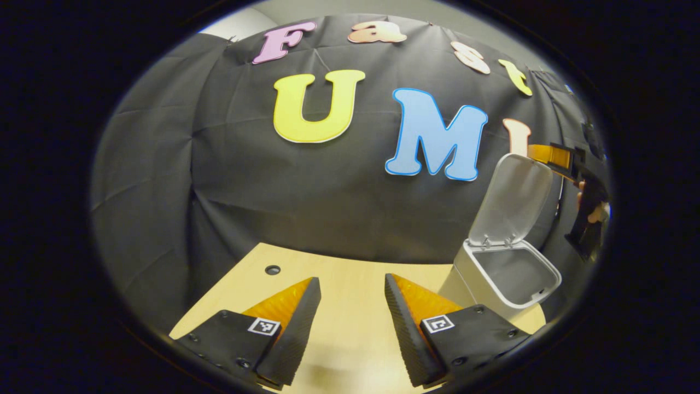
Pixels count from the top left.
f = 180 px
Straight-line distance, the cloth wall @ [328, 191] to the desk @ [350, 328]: 524 mm.
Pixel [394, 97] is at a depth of 503 mm.
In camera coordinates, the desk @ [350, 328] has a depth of 375 mm.
